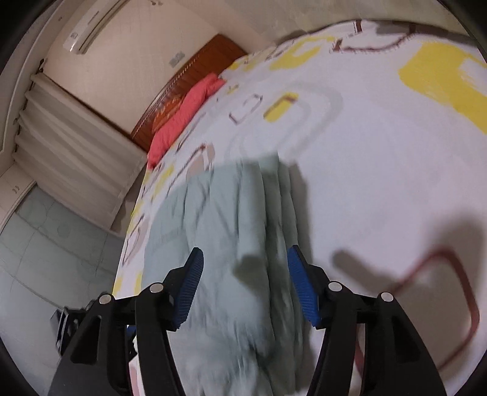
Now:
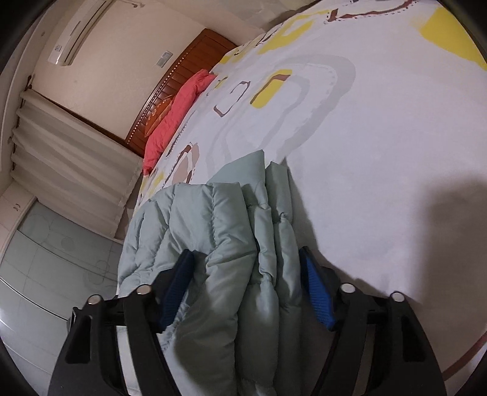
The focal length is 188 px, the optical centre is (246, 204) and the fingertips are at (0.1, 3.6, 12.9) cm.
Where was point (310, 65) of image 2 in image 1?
[313, 94]
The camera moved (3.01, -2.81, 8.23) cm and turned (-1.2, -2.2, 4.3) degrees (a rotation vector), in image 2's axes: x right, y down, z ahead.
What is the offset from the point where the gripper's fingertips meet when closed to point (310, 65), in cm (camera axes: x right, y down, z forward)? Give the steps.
Match in image 1: (313, 94)
Lens distortion: too large to triangulate
Depth ≈ 19.6 cm
Right of the camera ≈ 8.8 cm
Down from the camera ≈ -19.3 cm
Offset = (right, down, depth) - fingertips = (8.8, -19.3, 19.6) - (0.1, 3.6, 12.9) = (8.7, -22.9, 6.7) cm
Would closing now pinch that exact spot? no
